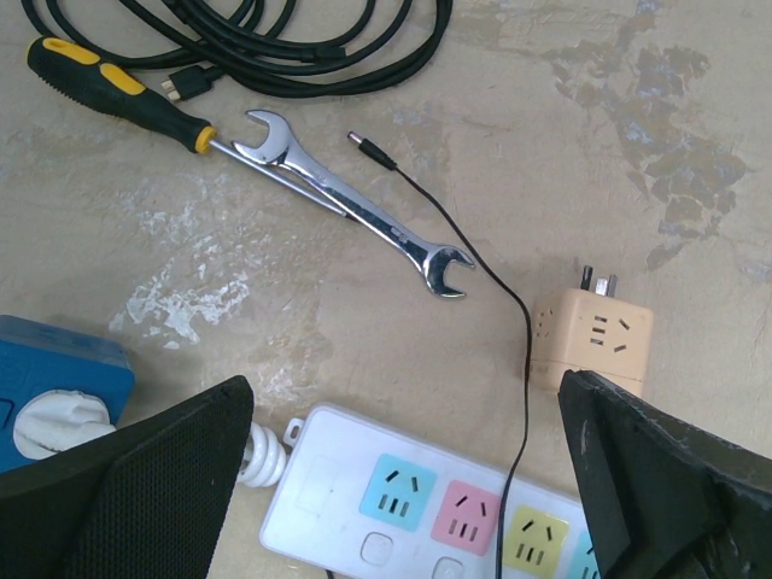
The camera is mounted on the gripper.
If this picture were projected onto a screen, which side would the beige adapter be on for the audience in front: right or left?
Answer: right
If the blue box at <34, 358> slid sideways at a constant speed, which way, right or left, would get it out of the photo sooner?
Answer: left
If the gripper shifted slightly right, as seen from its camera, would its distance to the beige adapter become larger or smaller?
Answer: smaller
